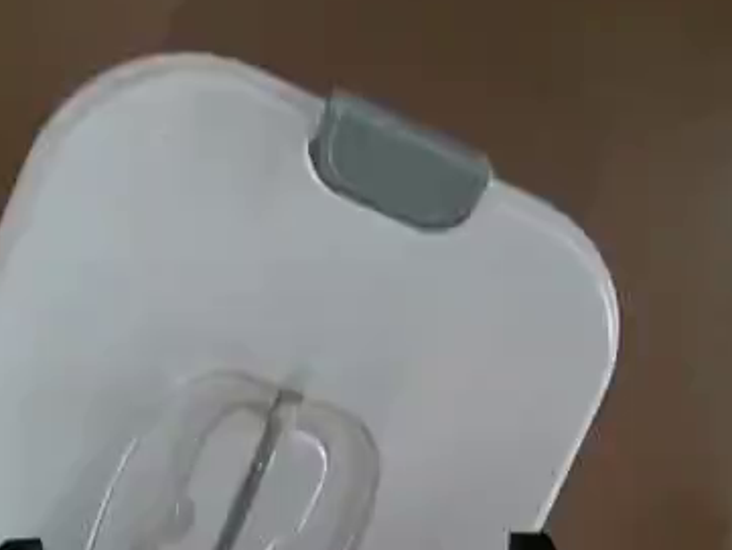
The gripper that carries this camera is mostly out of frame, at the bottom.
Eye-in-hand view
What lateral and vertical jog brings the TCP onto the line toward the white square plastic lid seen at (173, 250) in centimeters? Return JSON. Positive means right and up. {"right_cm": -4.7, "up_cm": 4.4}
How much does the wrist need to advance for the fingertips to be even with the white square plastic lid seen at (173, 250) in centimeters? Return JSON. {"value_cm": 12.9}
